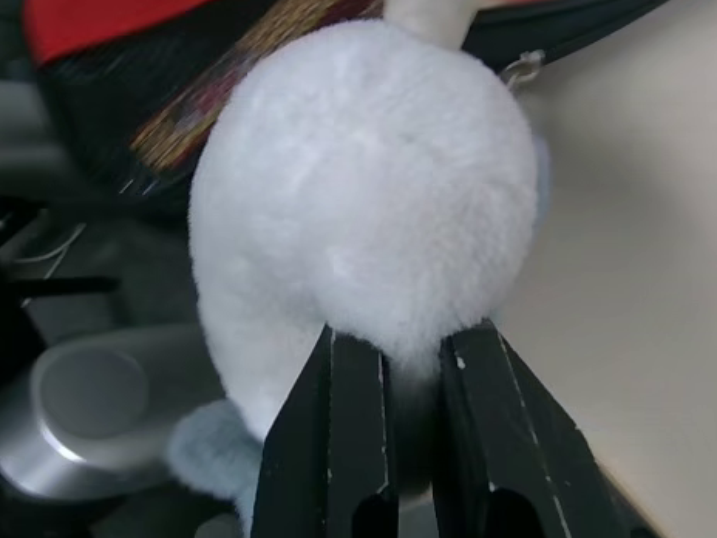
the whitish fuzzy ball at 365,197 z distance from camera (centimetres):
8.0
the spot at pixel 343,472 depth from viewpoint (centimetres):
6.2
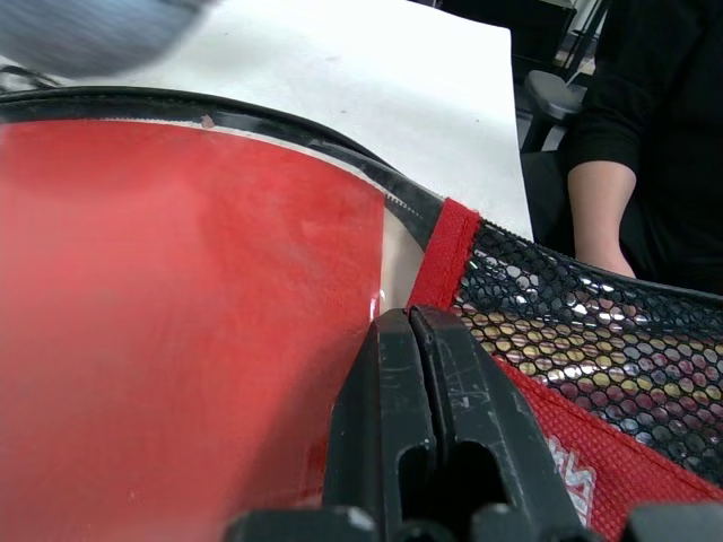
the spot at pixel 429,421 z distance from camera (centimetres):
6.2
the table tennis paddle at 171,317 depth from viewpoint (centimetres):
10.1
